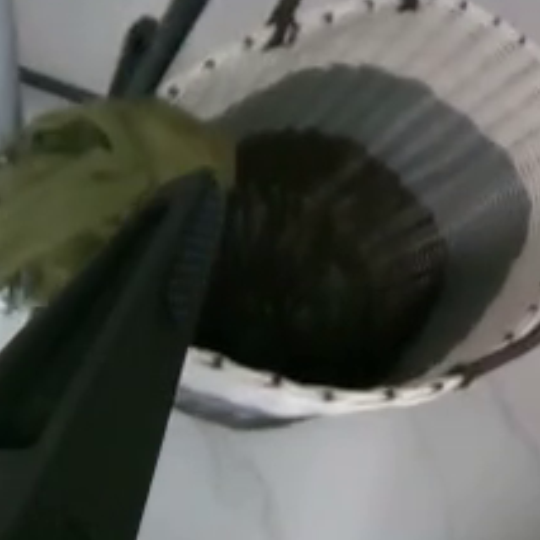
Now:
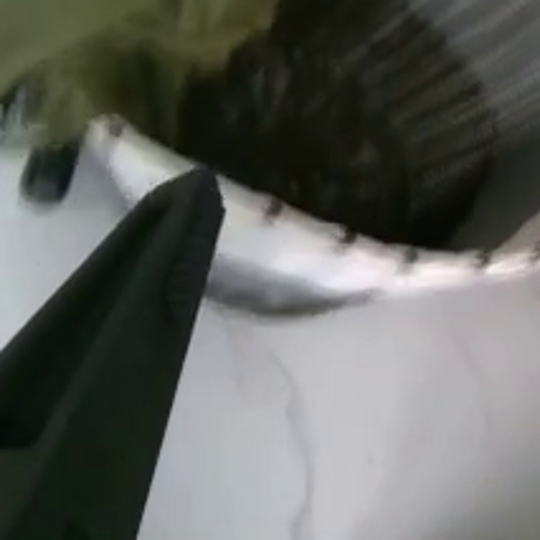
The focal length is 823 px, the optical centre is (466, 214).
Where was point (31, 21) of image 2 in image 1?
[34, 223]
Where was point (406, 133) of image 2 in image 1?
[371, 258]
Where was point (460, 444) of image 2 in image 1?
out of view
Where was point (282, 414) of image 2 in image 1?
[258, 516]
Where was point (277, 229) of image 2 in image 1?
[226, 370]
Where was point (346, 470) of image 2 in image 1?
out of view
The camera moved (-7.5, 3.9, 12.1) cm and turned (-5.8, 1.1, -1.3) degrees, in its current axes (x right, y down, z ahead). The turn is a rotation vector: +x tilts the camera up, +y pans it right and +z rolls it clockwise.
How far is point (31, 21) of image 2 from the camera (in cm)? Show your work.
Same point in image 1: (34, 223)
Lens distortion: small
Without the rotation = (34, 223) rotated by (5.8, -1.1, 1.3) degrees = (12, 129)
Parallax in y = 129 − 21 = 108 px
Pixels from centre = 129 − 214 = -85 px
Depth = (focal length × move down − pixels from centre × move ahead) / parallax = (823 × 3.9 − (-85) × 12.1) / 108 = (3209.7 − (-1028.5)) / 108 = 4238.2 / 108 = 39.2 cm
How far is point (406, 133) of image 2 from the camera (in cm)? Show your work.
Same point in image 1: (371, 258)
Lens distortion: small
Without the rotation = (371, 258) rotated by (5.8, -1.1, 1.3) degrees = (355, 172)
Parallax in x = 355 − 406 = -51 px
Pixels from centre = 355 − 466 = -111 px
Depth = (focal length × move right − pixels from centre × move ahead) / parallax = (823 × (-7.5) − (-111) × 12.1) / (-51) = (-6172.5 − (-1343.1)) / (-51) = -4829.4 / (-51) = 94.7 cm
